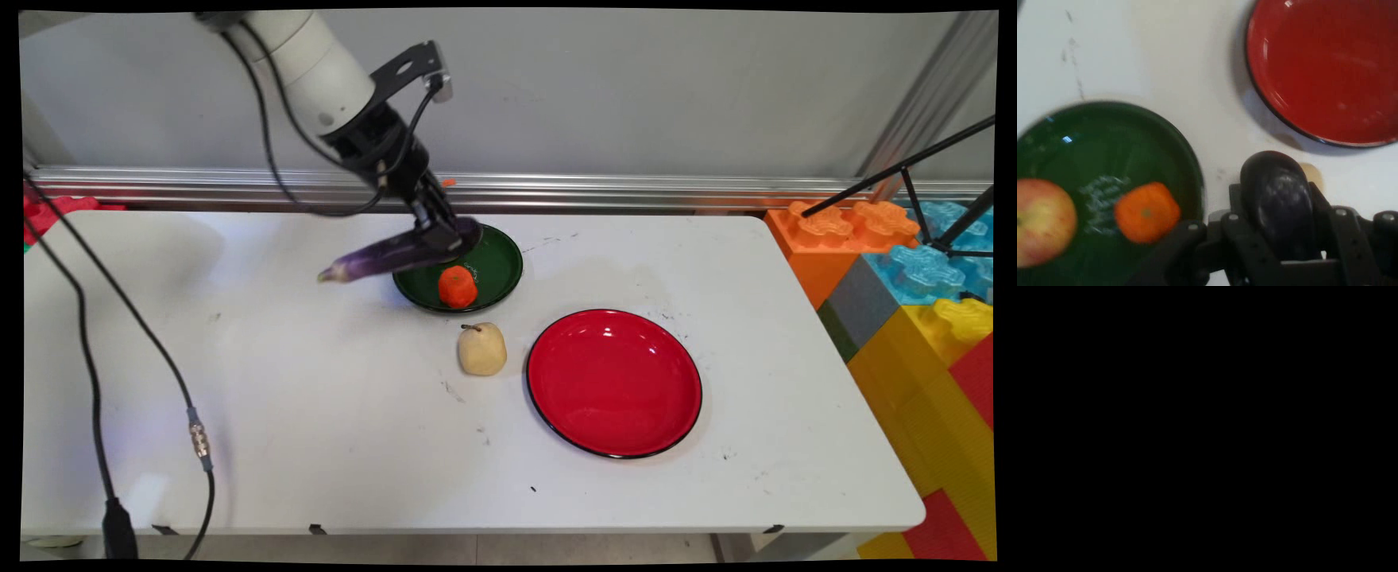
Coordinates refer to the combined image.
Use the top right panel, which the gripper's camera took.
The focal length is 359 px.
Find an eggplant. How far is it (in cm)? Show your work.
Pixel: (1279, 205)
Opposite edges: (1245, 211), (1312, 202)
Size in pixels = √((1312 - 1245)² + (211 - 202)²) = 68 px
True size ≈ 2.8 cm
Depth = focal length × true size / size in pixels = 359 × 2.8 / 68 = 14.8 cm
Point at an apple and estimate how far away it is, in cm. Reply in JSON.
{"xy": [1043, 220], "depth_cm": 32.0}
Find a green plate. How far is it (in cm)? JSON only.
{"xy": [1083, 132], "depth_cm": 40.1}
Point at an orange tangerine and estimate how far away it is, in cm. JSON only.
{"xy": [1146, 211], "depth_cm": 34.4}
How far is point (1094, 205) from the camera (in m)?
0.390
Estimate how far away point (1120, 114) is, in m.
0.392
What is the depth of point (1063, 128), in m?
0.393
